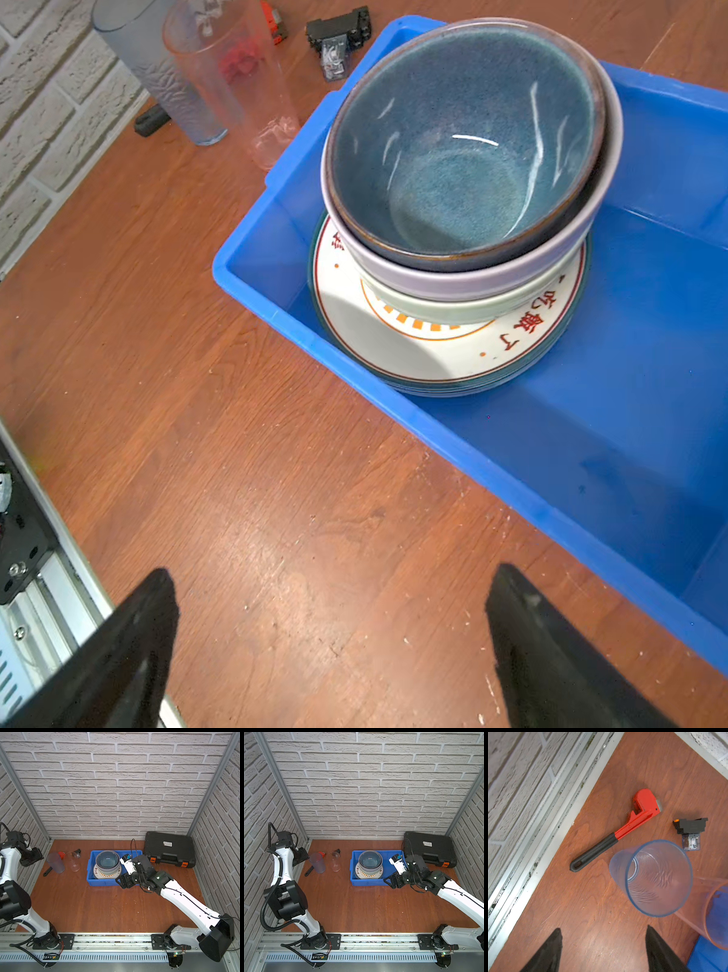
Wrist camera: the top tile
the dark blue bowl at (x=459, y=144) alignment move from the tool axis ... 0.087 metres to the right, then 0.083 metres up
camera range to the dark blue bowl at (x=459, y=144) ... 0.266 metres
